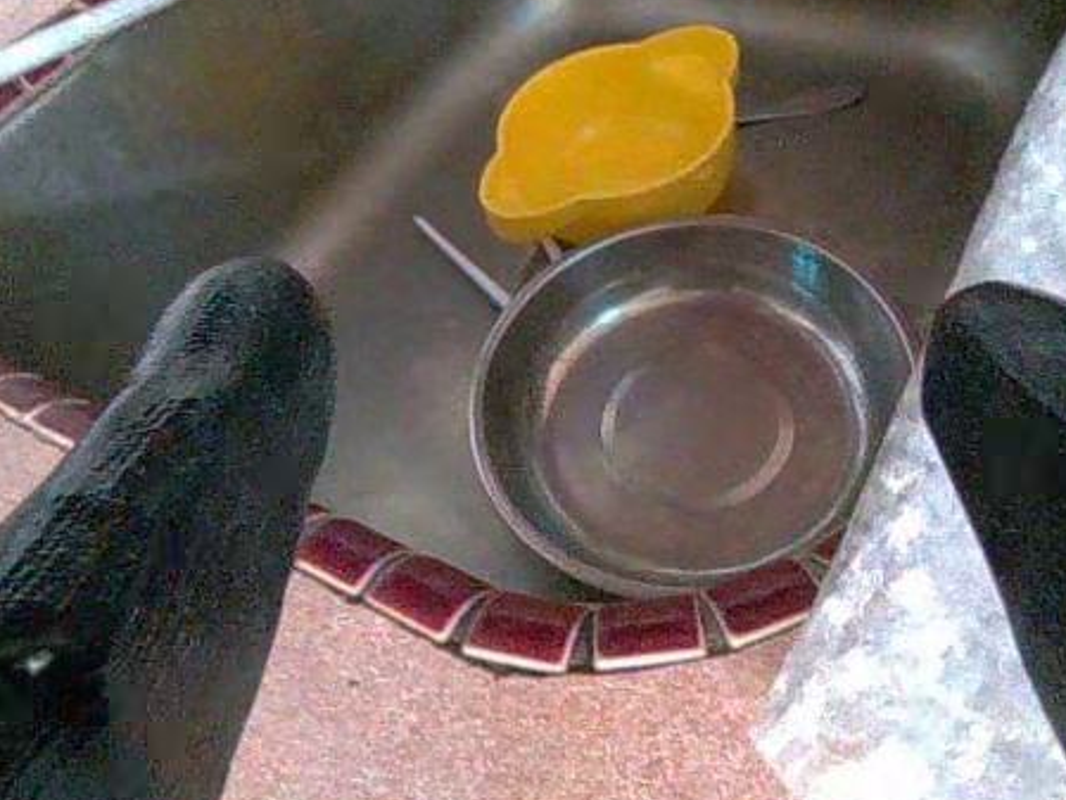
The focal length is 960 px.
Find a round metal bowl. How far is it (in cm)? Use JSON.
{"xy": [684, 397], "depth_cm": 36.5}
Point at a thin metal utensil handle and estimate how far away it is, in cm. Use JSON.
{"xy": [440, 243], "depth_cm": 43.4}
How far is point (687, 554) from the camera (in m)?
0.328
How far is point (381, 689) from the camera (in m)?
0.154
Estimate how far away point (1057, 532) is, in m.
0.078
